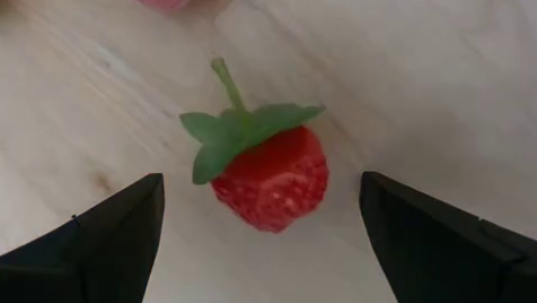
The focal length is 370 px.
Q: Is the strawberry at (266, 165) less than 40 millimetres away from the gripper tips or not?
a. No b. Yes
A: b.
